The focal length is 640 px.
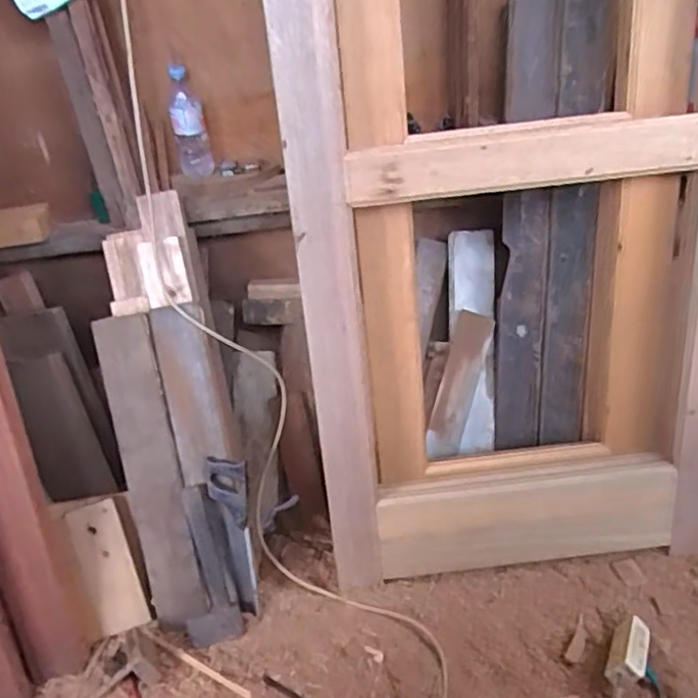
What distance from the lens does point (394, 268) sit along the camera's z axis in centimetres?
125.5

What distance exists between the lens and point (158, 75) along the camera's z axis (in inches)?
55.36

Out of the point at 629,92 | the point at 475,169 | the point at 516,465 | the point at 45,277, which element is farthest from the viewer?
the point at 45,277

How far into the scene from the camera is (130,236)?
1.384 meters

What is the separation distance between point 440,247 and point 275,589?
877 mm

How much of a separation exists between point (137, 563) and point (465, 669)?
2.352 ft

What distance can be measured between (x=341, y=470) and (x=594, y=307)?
24.64 inches

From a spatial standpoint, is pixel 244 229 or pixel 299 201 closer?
pixel 299 201

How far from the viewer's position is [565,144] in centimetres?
104.7

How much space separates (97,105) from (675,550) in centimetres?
151.9

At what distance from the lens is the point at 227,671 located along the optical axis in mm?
1246

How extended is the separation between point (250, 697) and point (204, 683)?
0.318 ft

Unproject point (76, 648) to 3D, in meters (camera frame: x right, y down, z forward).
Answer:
(-0.558, 0.612, 1.315)

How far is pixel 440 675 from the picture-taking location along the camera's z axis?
1.209 m

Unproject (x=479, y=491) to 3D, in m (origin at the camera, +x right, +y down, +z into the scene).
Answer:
(0.269, 0.294, 1.330)

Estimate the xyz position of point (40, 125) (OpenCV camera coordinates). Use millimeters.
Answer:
(-665, -482, 1385)

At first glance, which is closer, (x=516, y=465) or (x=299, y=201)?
(x=299, y=201)

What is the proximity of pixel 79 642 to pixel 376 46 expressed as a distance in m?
1.276

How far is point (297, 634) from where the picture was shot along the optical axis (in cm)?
131.1

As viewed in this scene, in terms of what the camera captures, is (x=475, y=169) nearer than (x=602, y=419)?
Yes

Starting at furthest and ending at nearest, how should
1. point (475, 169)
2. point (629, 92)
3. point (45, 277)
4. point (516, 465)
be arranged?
point (45, 277) > point (516, 465) > point (629, 92) > point (475, 169)

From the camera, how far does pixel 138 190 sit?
1382 millimetres

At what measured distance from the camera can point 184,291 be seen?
136.1cm
